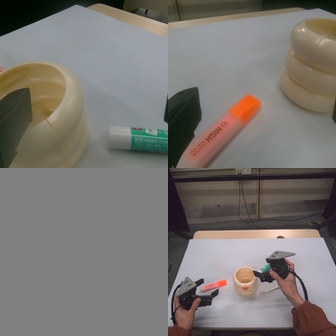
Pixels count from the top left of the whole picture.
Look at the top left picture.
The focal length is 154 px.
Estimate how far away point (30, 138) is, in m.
0.107
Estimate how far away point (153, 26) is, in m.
0.422
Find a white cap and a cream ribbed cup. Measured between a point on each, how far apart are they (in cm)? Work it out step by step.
White cap: pixel (120, 137), depth: about 17.4 cm
Cream ribbed cup: pixel (71, 114), depth: about 12.1 cm
Offset in the image plane: about 6.3 cm
Depth offset = 17.4 - 12.1 = 5.3 cm
Distance = sqrt(offset in the image plane^2 + depth offset^2) = sqrt(6.3^2 + 5.3^2) = 8.2 cm
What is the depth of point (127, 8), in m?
1.805
